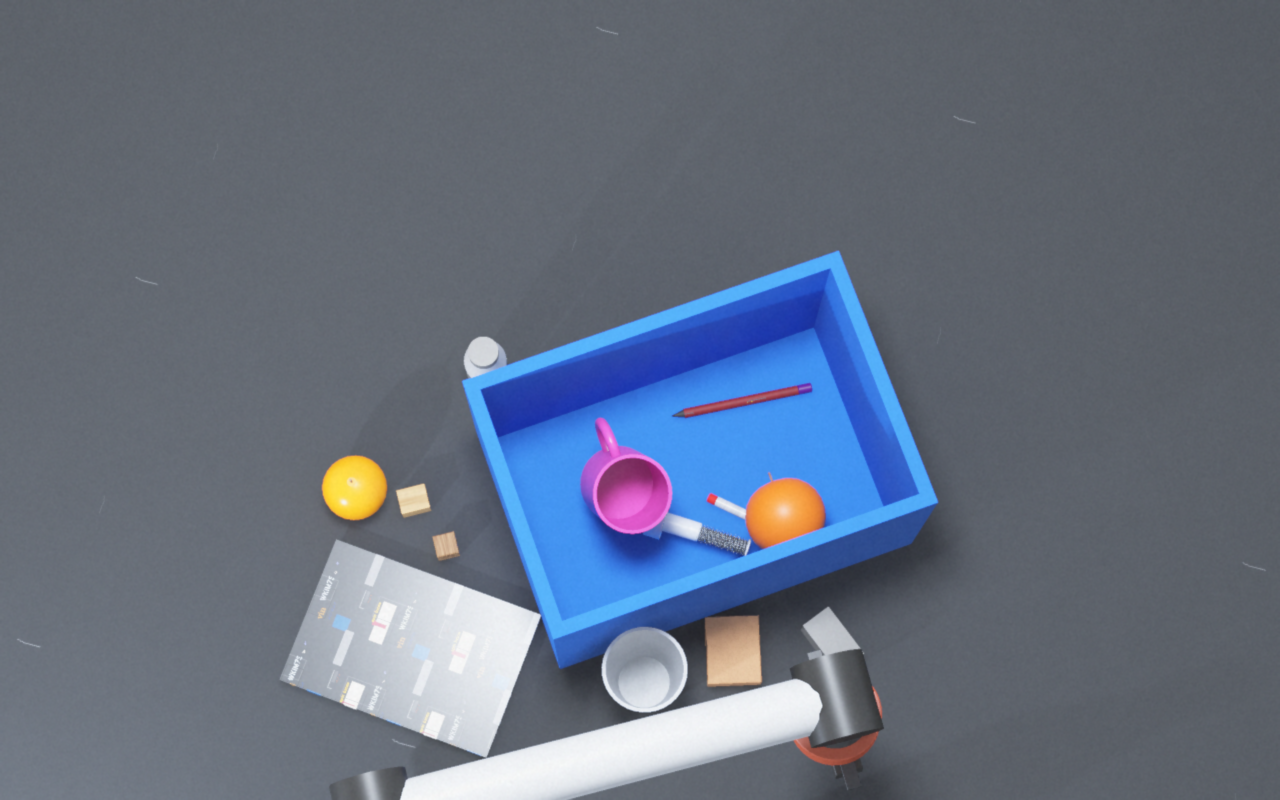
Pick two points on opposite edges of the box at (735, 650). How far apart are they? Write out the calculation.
Physical span ≈ 5.4 cm
Edges: (706, 652), (759, 649)
Span in the image = √((759 − 706)² + (652 − 649)²) = 53 px
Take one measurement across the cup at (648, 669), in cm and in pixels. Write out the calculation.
Physical span ≈ 8.2 cm
Edges: (602, 669), (686, 669)
Span in the image = 686 − 602 = 84 px
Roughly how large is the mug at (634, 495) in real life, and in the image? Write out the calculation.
Physical span ≈ 9.3 cm
Edges: (590, 459), (662, 518)
Span in the image = √((662 − 590)² + (518 − 459)²) = 93 px
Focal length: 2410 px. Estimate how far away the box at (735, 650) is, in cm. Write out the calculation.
Distance = focal length × physical span / span in the image = 2410 × 5.4 / 53 = 245.5 cm
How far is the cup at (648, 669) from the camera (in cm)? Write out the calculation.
Distance = focal length × physical span / span in the image = 2410 × 8.2 / 84 = 235.3 cm
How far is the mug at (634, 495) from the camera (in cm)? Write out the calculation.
Distance = focal length × physical span / span in the image = 2410 × 9.3 / 93 = 241.0 cm
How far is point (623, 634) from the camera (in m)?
2.33
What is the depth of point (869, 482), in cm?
247.2
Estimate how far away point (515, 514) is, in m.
2.24
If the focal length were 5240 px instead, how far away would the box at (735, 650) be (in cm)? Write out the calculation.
Distance = focal length × physical span / span in the image = 5240 × 5.4 / 53 = 533.9 cm
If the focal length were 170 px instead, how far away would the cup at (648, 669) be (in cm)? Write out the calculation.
Distance = focal length × physical span / span in the image = 170 × 8.2 / 84 = 16.6 cm
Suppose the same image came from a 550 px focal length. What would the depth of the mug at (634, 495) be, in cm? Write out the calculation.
Distance = focal length × physical span / span in the image = 550 × 9.3 / 93 = 55.0 cm
